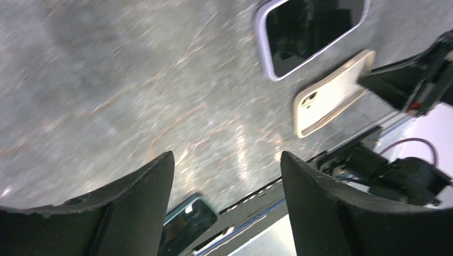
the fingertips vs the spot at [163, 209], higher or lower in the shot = higher
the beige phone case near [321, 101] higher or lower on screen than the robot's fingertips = higher
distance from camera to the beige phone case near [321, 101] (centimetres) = 32
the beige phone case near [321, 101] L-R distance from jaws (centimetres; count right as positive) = 13
